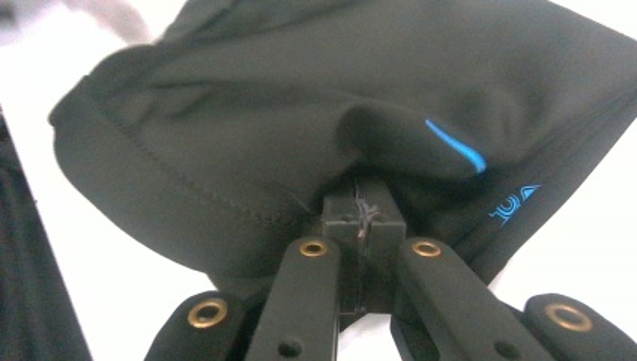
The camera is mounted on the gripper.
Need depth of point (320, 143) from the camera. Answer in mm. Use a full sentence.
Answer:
From where the picture was taken, point (320, 143) is about 124 mm away.
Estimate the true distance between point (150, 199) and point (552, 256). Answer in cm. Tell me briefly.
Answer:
The distance from point (150, 199) to point (552, 256) is 15.3 cm.
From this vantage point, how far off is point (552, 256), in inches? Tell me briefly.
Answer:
In camera coordinates, point (552, 256) has a depth of 4.4 in.
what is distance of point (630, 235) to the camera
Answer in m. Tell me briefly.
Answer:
The distance from the camera to point (630, 235) is 0.109 m.
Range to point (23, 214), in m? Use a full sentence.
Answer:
From the viewpoint of this photo, point (23, 214) is 0.180 m away.
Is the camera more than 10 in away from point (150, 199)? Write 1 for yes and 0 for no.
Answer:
0
